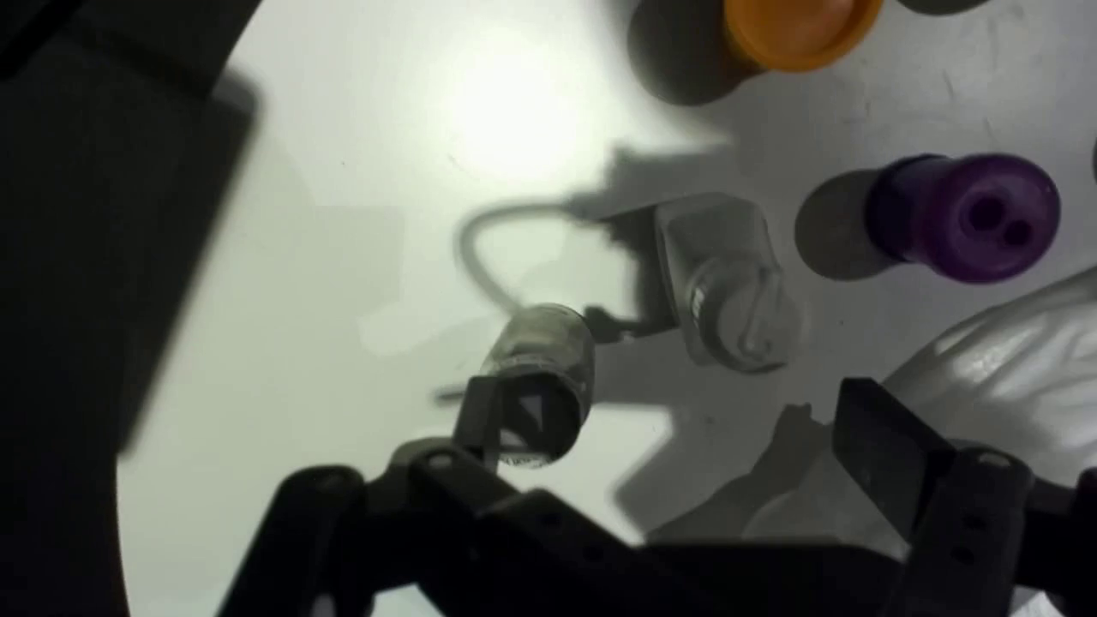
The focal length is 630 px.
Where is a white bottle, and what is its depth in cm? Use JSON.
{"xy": [740, 320], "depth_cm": 17.4}
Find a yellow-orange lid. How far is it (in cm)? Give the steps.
Position in the image: (794, 35)
Edges: (729, 35), (864, 35)
Apparent size = 864 − 729 = 135 px
Physical size ≈ 4.4 cm
Depth = focal length × physical size ÷ apparent size = 630 × 4.4 ÷ 135 = 20.5 cm
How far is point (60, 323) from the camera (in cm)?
33.0
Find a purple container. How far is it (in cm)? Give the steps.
Position in the image: (962, 212)
Edges: (963, 158), (963, 281)
Apparent size = 281 − 158 = 123 px
Physical size ≈ 4.4 cm
Depth = focal length × physical size ÷ apparent size = 630 × 4.4 ÷ 123 = 22.5 cm
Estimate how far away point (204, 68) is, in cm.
28.9
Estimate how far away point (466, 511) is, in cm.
9.8
